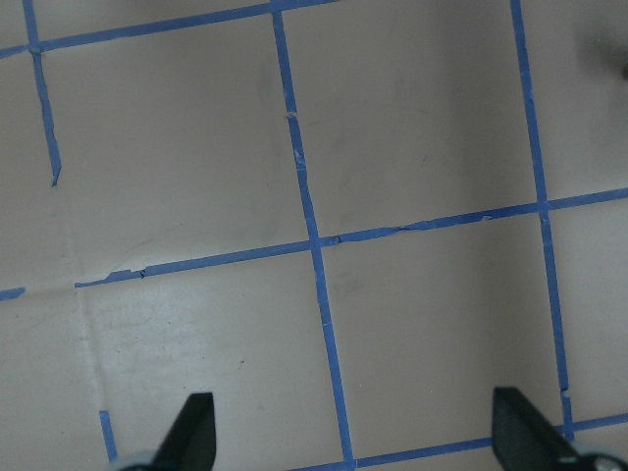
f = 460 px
**Question:** Find the distance between the point at (417, 138) and the camera. Measure in cm.
**Answer:** 46.3

**Question:** Quick one: depth of the point at (369, 388)? Measure in cm.
**Answer:** 48.3

**Question:** How far into the scene is the point at (203, 179), counting from the camera? Measure in cm.
**Answer:** 46.3

**Question:** In this picture, how far from the camera is the point at (341, 439)? Measure in cm.
**Answer:** 48.6

**Question:** If I'm looking through this camera, how far away is the point at (283, 135)? Measure in cm.
**Answer:** 46.1

**Question:** Given 100 centimeters, is the point at (58, 160) nearer the camera than that?
**Answer:** yes

